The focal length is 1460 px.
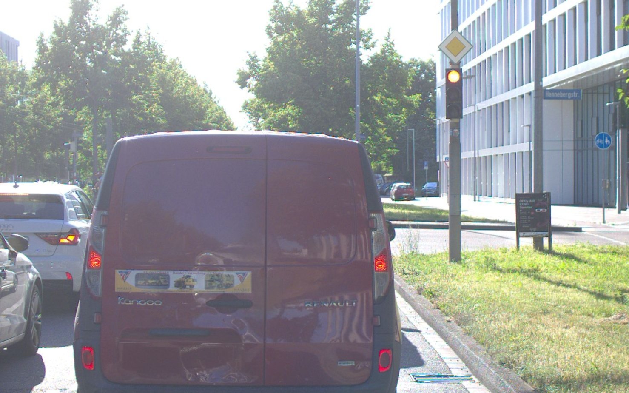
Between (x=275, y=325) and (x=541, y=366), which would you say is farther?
(x=541, y=366)

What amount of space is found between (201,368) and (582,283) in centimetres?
1263

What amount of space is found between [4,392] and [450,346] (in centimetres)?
482

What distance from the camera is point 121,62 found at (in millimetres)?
68508

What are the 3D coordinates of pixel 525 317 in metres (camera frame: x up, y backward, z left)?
(-1.17, -14.20, -2.06)

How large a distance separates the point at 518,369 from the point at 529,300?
569 cm

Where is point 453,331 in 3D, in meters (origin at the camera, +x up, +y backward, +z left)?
(-1.31, -14.17, -1.35)

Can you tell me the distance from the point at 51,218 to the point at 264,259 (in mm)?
8832

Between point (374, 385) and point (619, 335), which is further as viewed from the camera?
point (619, 335)

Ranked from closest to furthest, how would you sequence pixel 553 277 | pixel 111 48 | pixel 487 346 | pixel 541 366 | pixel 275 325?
pixel 275 325, pixel 541 366, pixel 487 346, pixel 553 277, pixel 111 48

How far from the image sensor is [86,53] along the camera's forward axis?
220 ft

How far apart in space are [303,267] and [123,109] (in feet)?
211

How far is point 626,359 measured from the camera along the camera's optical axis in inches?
444

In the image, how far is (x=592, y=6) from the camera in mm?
70528

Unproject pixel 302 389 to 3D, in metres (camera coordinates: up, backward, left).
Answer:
(-0.98, -7.46, 0.06)

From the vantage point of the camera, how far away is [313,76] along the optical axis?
216 feet

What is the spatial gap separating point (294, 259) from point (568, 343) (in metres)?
5.32

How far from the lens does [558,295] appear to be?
56.8ft

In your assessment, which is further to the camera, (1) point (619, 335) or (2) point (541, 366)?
(1) point (619, 335)

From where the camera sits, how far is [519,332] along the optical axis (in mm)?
13148

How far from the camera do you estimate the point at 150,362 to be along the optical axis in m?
7.55

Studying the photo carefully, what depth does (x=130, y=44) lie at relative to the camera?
67820 millimetres

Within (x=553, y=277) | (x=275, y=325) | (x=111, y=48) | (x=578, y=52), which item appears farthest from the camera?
(x=578, y=52)
